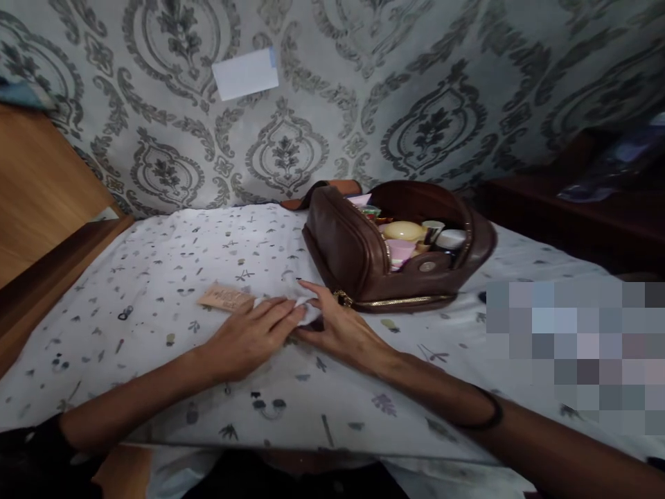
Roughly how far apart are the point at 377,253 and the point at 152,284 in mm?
420

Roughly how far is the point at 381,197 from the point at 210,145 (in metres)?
0.444

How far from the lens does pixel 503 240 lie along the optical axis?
57.8 cm

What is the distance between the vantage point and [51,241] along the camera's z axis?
28.4 cm

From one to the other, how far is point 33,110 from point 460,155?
41.70 inches

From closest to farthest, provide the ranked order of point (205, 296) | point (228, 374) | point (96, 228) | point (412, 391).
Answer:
point (228, 374)
point (412, 391)
point (205, 296)
point (96, 228)

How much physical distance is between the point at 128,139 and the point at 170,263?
444 millimetres

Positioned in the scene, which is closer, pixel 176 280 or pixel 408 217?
pixel 176 280

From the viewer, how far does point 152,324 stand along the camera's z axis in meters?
0.291

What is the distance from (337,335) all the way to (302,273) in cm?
17.1

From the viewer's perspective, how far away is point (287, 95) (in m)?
0.483

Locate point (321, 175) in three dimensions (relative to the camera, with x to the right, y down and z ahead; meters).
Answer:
(-0.033, -0.281, 0.668)

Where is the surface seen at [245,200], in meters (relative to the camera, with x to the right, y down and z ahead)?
(-0.259, -0.209, 0.648)

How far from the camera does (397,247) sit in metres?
0.308

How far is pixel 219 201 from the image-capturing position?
0.623m

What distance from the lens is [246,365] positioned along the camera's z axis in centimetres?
22.9

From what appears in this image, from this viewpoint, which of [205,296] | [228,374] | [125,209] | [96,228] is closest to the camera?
[228,374]

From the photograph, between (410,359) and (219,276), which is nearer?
(410,359)

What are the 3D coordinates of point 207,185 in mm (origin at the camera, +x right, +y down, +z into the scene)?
(-356, -258, 572)

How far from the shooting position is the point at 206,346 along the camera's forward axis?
23.0 cm

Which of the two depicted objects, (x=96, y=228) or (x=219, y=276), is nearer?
(x=219, y=276)

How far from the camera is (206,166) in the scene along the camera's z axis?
52.7 centimetres

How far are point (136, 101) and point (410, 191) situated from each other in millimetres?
625
